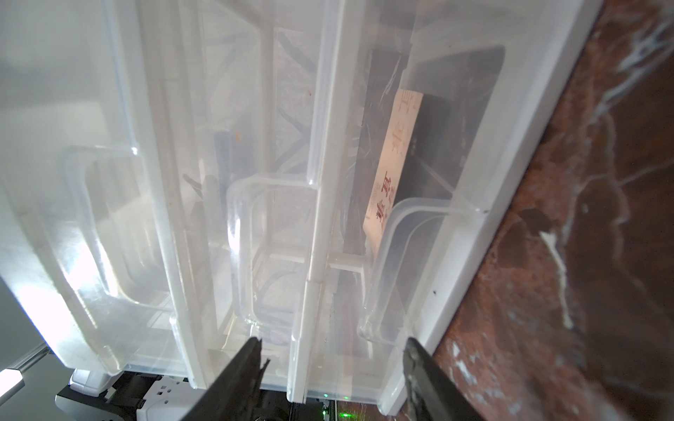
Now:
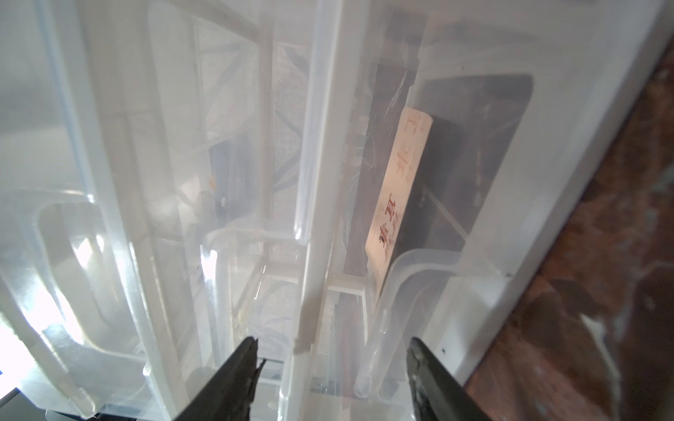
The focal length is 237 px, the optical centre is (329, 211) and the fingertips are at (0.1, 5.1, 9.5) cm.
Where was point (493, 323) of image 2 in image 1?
[475, 257]
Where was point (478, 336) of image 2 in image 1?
[463, 271]
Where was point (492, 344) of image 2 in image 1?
[475, 277]
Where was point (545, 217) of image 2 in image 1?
[512, 157]
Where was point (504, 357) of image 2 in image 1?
[484, 285]
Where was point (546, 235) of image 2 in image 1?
[514, 173]
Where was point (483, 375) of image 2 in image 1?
[468, 306]
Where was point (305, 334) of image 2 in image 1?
[316, 275]
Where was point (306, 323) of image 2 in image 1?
[317, 266]
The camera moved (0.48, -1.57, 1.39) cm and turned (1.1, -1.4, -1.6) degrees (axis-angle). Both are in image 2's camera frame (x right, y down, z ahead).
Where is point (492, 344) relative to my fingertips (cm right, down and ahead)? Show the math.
Same point in image 1: (475, 277)
Lens distortion: small
Without the rotation = (475, 277) rotated by (-1.1, 1.4, 1.6) degrees = (482, 287)
Shift in y = 287 - 344 = -57 px
Pixels from centre = 287 - 211 = 76 px
Depth = (focal length * move down - pixels from centre * move ahead) / shift = (237 * (-1.57) - 76 * 1.39) / (-57) = (-372.09 - 105.64) / (-57) = -477.73 / (-57) = 8.4 cm
Right of the camera ~ 5.8 cm
Down from the camera ~ 4.4 cm
Offset = (right, down, depth) - fingertips = (5.8, 4.4, 8.4) - (0.1, 5.1, 9.5) = (5.7, -0.7, -1.1) cm
Between the fingers? no
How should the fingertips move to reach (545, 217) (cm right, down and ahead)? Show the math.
Same point in image 1: (512, 157)
Lens distortion: small, but non-square pixels can throw off triangulation
Depth by eye ~ 7.6 cm
Right of the camera = (x - centre x) * depth / focal length = (545 - 329) * 7.6 / 237 = 6.9 cm
Down from the camera = (y - centre y) * depth / focal length = (217 - 211) * 7.6 / 237 = 0.2 cm
Offset = (right, down, depth) - fingertips = (6.9, 0.2, 7.6) - (0.1, 5.1, 9.5) = (6.8, -4.9, -1.9) cm
Between the fingers? no
